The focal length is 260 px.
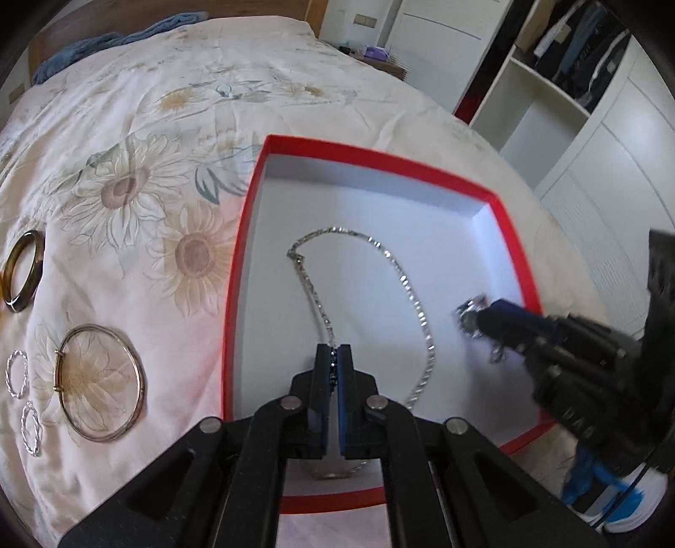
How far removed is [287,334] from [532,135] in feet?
6.03

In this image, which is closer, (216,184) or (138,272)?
(138,272)

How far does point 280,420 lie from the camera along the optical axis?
2.73 inches

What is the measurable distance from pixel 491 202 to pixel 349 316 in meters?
0.18

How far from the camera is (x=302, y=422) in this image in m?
0.07

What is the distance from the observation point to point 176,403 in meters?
0.11

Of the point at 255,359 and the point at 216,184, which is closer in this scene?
the point at 255,359

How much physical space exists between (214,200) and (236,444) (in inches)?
6.25

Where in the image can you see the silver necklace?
(401, 278)

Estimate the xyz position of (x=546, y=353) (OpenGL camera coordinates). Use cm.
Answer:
(11.0, -3.6, -9.8)

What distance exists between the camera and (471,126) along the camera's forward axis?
1.08 meters

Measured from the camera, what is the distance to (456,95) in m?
0.98

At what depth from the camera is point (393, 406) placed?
75 mm

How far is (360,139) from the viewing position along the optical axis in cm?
24.1

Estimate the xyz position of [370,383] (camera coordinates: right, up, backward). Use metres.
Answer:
(0.013, -0.037, -0.090)

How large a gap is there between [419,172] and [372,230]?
64 mm

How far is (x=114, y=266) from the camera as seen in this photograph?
12.7 cm

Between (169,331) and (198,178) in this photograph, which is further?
(198,178)

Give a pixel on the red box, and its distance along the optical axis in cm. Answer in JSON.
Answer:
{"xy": [380, 162], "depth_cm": 17.9}
